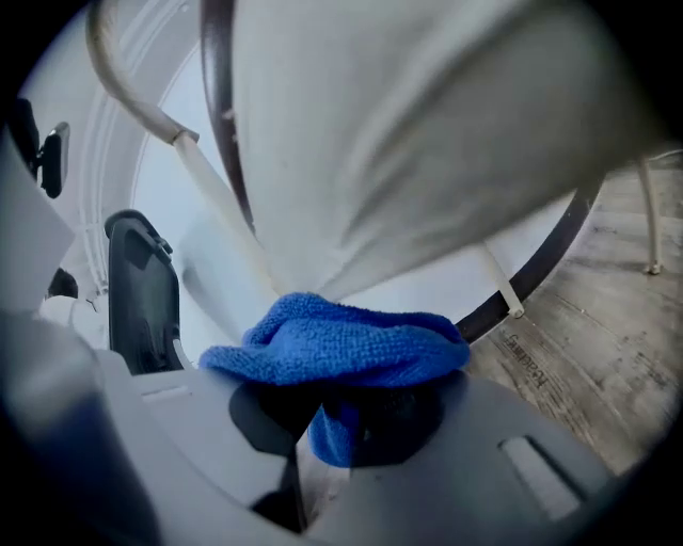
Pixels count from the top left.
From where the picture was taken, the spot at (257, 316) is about 51.0 centimeters away.
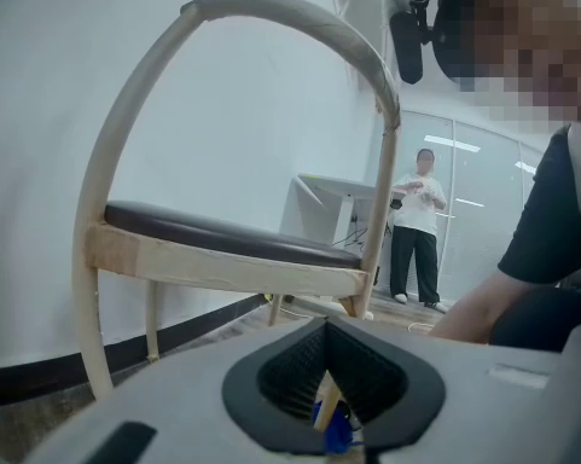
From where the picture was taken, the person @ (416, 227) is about 146.1 centimeters away.
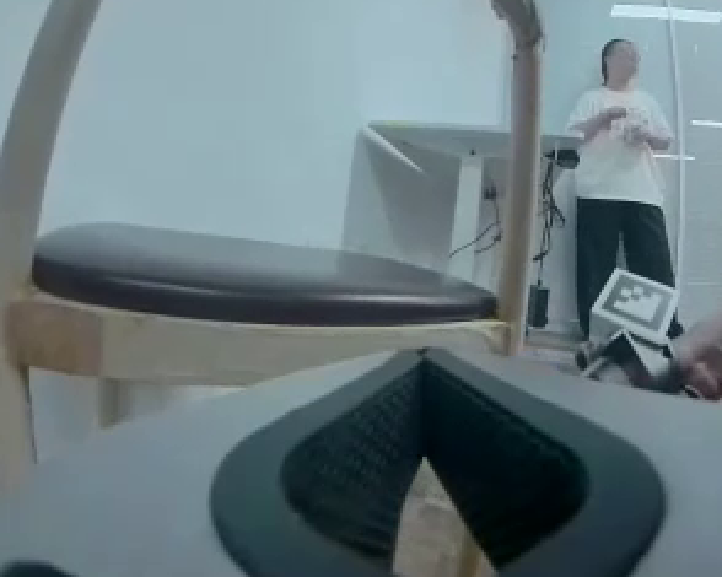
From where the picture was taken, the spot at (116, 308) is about 18.1 centimeters away.
